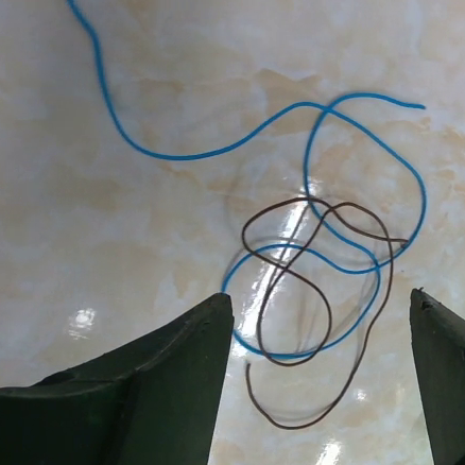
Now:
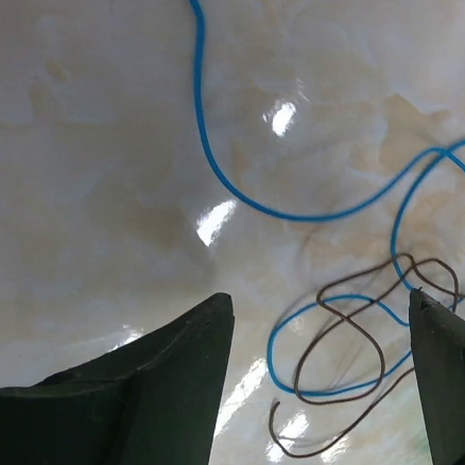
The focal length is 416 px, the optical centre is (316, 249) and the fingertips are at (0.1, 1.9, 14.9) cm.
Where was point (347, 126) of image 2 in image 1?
[231, 99]
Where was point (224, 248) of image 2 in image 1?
[157, 210]
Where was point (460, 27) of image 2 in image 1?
[299, 9]
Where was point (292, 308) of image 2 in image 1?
[233, 263]
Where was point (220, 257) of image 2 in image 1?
[155, 218]
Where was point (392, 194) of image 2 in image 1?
[291, 151]
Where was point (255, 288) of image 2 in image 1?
[194, 245]
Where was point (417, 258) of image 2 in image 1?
[333, 204]
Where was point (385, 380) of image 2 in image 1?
[353, 338]
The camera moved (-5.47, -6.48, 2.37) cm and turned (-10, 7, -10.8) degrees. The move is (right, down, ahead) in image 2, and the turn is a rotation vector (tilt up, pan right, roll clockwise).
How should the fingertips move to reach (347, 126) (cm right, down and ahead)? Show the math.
Same point in image 1: (231, 99)
Lens distortion: small
Corrected for the turn = (231, 99) rotated by (10, -7, 10.8) degrees = (207, -16)
Disparity in y = -16 - 126 = -142 px
Pixels from centre = -16 - 249 = -265 px
Depth = (focal length * move down - pixels from centre * move ahead) / disparity = (416 * (-6.48) - (-265) * 2.37) / (-142) = (-2695.68 - (-628.05)) / (-142) = -2067.63 / (-142) = 14.6 cm
Right of the camera = (x - centre x) * depth / focal length = (347 - 316) * 14.6 / 416 = 1.1 cm
Down from the camera = (y - centre y) * depth / focal length = (126 - 249) * 14.6 / 416 = -4.3 cm
Offset = (right, down, depth) - fingertips = (1.1, -4.3, 14.6) - (0.1, 1.9, 14.9) = (1.0, -6.2, -0.3) cm
Would the fingertips close on that exact spot? no
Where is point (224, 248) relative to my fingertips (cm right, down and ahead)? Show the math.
Same point in image 1: (157, 210)
Lens distortion: small
Corrected for the turn = (157, 210) rotated by (10, -7, 10.8) degrees = (106, 93)
Disparity in y = 93 - 248 = -155 px
Pixels from centre = 93 - 249 = -156 px
Depth = (focal length * move down - pixels from centre * move ahead) / disparity = (416 * (-6.48) - (-156) * 2.37) / (-155) = (-2695.68 - (-369.72)) / (-155) = -2325.96 / (-155) = 15.0 cm
Right of the camera = (x - centre x) * depth / focal length = (224 - 316) * 15.0 / 416 = -3.3 cm
Down from the camera = (y - centre y) * depth / focal length = (248 - 249) * 15.0 / 416 = 0.0 cm
Offset = (right, down, depth) - fingertips = (-3.3, 0.0, 15.0) - (0.1, 1.9, 14.9) = (-3.4, -1.9, 0.1) cm
Would the fingertips close on that exact spot? maybe
